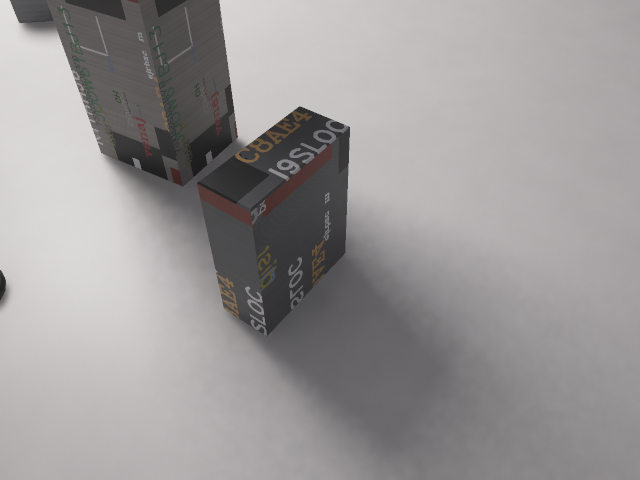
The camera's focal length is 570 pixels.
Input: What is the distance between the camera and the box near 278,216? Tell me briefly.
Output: I'd estimate 0.244 m.
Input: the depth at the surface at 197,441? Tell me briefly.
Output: Estimated at 0.251 m.
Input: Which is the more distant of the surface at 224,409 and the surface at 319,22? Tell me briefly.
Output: The surface at 319,22, by depth.
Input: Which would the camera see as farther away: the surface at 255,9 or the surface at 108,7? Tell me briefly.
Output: The surface at 255,9 sits farther back.
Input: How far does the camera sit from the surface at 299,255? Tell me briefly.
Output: The camera is 0.278 m from the surface at 299,255.
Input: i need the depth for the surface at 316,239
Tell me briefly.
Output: 0.286 m, roughly.
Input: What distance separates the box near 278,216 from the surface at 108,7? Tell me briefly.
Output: roughly 0.152 m
